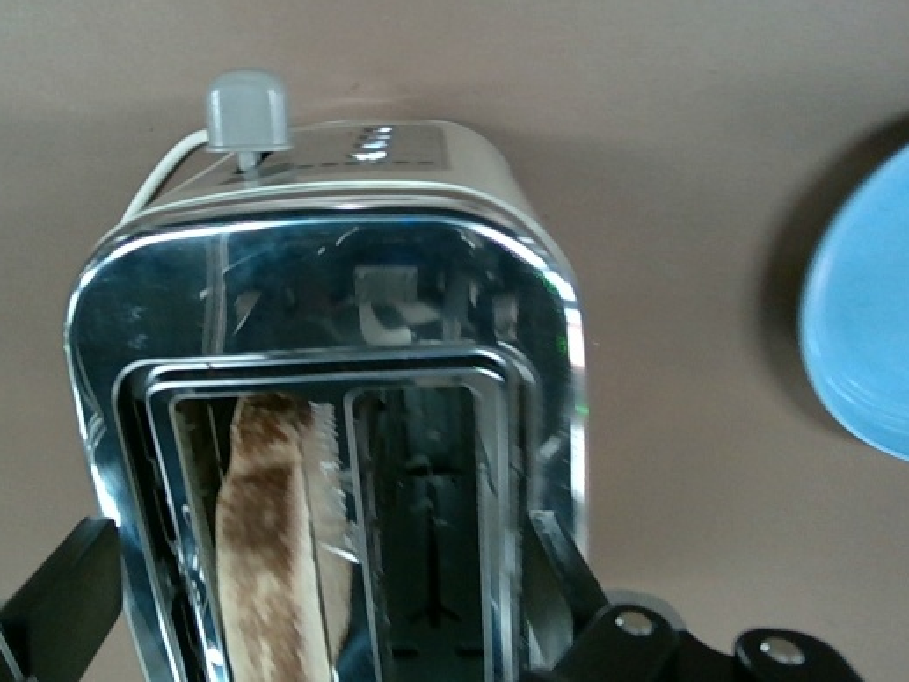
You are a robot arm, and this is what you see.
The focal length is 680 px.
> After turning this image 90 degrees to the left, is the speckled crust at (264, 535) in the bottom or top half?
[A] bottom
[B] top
A
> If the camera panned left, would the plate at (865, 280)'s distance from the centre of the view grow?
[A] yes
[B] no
A
